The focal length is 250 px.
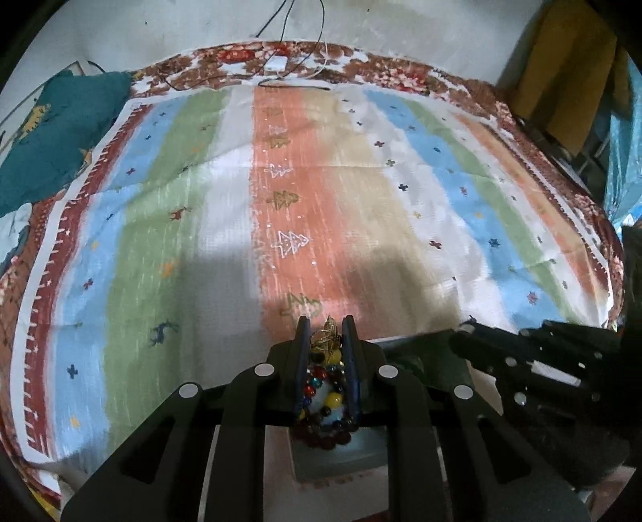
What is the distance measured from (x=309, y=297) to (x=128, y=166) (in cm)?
41.0

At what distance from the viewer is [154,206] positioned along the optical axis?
10.72 inches

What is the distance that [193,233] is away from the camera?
0.261 m

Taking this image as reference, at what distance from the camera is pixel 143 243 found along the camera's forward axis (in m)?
0.242

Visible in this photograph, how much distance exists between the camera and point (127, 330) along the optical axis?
184 millimetres

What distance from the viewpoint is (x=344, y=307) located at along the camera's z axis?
0.244 m

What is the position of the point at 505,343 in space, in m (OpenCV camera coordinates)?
(0.110, 0.048, 0.116)

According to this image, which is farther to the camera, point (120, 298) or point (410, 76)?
point (410, 76)

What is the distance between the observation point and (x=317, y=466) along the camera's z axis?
0.506ft

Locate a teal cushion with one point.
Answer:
(55, 133)

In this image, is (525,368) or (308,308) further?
(308,308)

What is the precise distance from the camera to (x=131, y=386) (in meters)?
0.155

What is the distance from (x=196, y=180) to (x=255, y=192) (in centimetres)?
9.3

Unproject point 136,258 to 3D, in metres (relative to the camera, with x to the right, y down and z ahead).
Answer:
(-0.225, -0.008, 0.230)

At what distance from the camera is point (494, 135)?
0.672 m

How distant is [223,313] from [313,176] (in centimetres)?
23.0

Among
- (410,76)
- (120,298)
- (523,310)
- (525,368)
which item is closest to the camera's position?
(525,368)

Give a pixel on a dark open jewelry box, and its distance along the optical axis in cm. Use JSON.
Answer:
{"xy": [341, 453], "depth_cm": 16.3}

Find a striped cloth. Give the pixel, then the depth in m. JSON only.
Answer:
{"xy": [321, 200], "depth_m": 0.318}

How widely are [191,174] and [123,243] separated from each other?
137 millimetres
